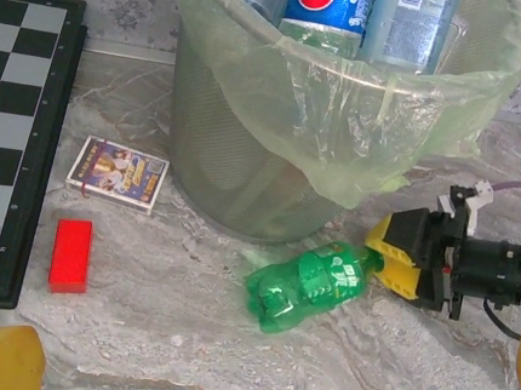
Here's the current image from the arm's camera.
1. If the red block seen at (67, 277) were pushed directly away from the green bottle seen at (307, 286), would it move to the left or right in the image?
left
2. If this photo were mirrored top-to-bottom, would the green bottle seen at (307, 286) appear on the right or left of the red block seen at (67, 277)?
right
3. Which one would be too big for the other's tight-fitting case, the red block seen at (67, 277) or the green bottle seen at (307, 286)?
the green bottle
